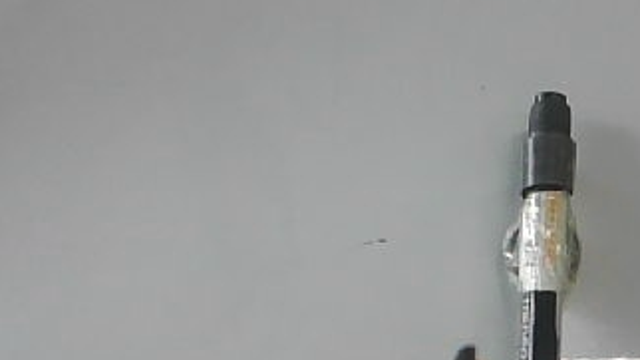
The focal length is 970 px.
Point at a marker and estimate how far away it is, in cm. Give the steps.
Position in the image: (547, 247)
Endpoints: (517, 273), (575, 273)
Size in the image = 575 - 517 = 58 px
True size ≈ 2.2 cm
Distance = focal length · true size / size in the image = 970 · 2.2 / 58 = 36.8 cm
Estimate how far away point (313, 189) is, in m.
0.386
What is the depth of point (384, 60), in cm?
39.6
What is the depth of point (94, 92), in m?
0.392
